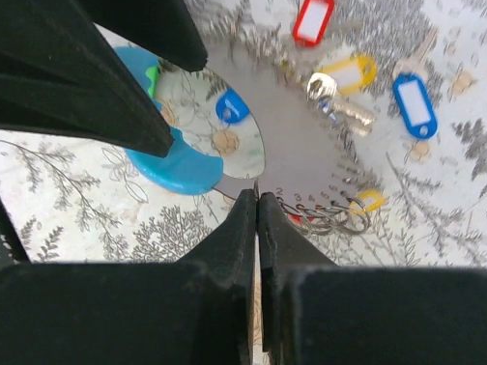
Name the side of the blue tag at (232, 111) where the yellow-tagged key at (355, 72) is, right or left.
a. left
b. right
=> b
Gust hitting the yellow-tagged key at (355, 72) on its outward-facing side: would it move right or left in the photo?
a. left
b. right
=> a
